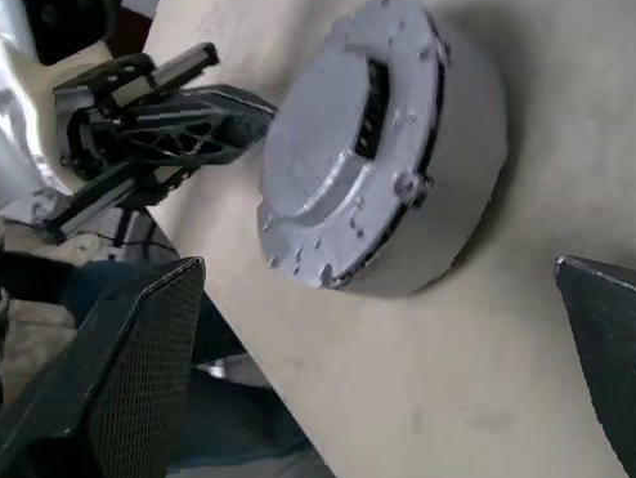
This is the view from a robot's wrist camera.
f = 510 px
How far away does pixel (344, 305) sit from the point where this was shot?

Around 7.3 inches

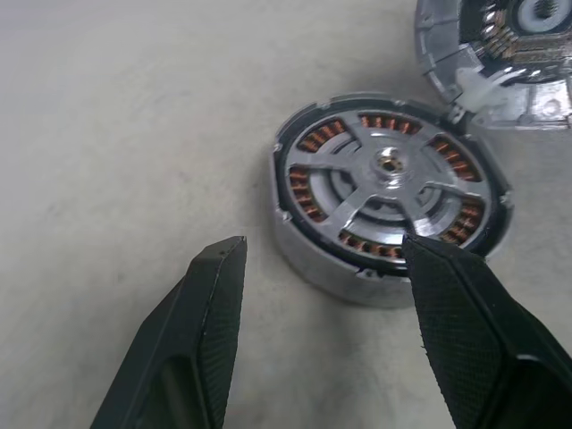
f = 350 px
How far away does pixel (374, 256) sit from the point where this was shot?

Around 4.3 inches

